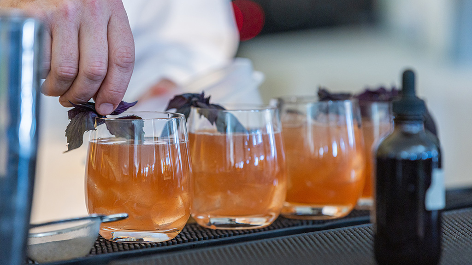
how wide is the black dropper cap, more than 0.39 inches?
yep
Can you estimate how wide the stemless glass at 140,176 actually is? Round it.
3 inches
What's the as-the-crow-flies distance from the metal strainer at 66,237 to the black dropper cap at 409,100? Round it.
10 inches
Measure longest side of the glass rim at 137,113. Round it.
3 inches
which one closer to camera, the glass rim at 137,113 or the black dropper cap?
the black dropper cap
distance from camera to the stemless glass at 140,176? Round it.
22 inches
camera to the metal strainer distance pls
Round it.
20 inches
